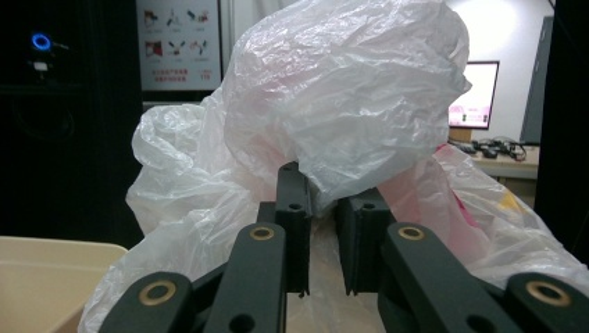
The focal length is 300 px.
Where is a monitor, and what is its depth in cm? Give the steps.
Position in the image: (468, 110)
Edges: (467, 127), (478, 62)
Size in pixels = sqrt((478 - 467)**2 + (127 - 62)**2) = 66 px
True size ~ 32.9 cm
Depth = focal length * true size / size in pixels = 300 * 32.9 / 66 = 149.5 cm
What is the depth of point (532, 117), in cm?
221.5
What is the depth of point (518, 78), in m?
2.650
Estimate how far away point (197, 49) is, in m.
1.540
